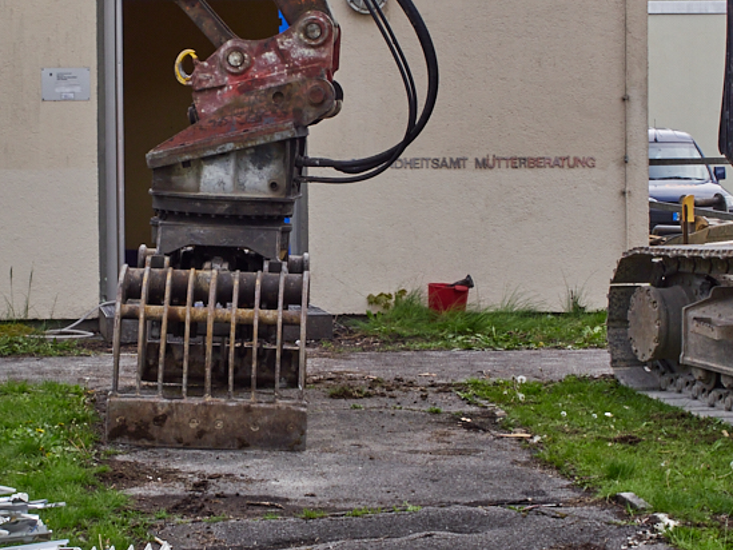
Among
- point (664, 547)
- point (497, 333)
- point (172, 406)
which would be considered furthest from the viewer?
point (497, 333)

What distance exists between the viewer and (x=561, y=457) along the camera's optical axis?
603 cm

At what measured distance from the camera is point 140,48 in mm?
17091

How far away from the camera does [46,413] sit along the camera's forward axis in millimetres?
6798

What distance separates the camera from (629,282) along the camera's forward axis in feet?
27.9

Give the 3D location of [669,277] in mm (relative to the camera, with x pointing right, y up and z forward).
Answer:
(1720, -8, 8267)

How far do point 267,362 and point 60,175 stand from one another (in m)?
5.18

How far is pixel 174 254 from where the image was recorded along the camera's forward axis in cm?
697

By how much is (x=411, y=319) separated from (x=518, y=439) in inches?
180

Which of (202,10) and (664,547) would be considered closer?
(664,547)

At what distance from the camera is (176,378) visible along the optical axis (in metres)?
6.47

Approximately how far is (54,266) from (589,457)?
20.4ft

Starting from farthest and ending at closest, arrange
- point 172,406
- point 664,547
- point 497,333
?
point 497,333, point 172,406, point 664,547

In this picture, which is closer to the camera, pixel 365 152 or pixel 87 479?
pixel 87 479

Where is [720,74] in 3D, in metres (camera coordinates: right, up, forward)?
(6.19, 3.54, 25.46)

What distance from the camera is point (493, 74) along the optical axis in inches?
456

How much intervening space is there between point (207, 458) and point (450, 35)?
625 cm

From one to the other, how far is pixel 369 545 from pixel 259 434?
1.63 meters

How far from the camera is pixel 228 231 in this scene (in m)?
6.87

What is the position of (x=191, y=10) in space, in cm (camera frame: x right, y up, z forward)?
(-89, 135, 715)

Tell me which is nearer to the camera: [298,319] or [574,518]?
[574,518]

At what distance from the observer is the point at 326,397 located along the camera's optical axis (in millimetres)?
7883

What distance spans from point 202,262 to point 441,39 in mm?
5053
